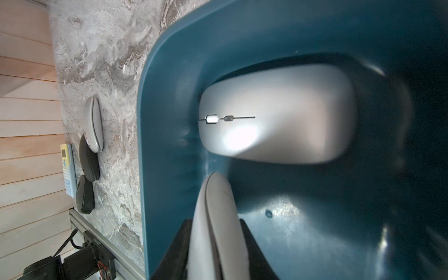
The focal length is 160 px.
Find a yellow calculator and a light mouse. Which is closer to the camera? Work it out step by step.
Yellow calculator: at (66, 167), depth ≈ 50.1 cm
Light mouse: at (94, 124), depth ≈ 31.6 cm
Compare the depths: 31.6 < 50.1
Closer: light mouse
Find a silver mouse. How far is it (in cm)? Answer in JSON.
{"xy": [278, 114], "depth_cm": 9.5}
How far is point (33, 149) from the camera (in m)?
0.541
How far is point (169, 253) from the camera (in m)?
0.065
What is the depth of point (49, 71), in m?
0.571
